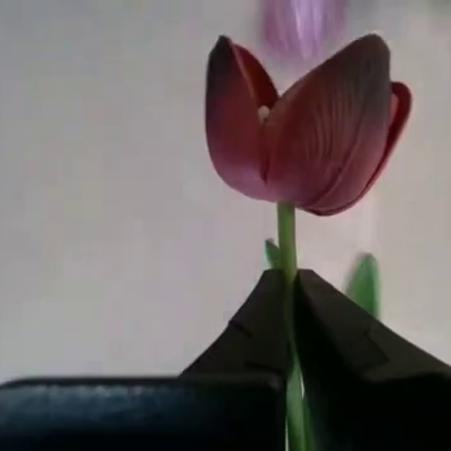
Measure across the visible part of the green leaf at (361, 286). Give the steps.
Real span ≈ 2.0 cm
Opposite edges: (347, 286), (378, 286)
Span in the image = 378 - 347 = 31 px
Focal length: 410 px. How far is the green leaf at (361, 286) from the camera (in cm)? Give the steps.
Depth = focal length × real span / span in the image = 410 × 2.0 / 31 = 26.5 cm
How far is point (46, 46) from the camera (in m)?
0.335
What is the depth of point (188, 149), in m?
0.298
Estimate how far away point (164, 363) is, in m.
0.236
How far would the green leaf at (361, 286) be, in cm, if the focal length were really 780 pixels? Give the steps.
Depth = focal length × real span / span in the image = 780 × 2.0 / 31 = 50.3 cm
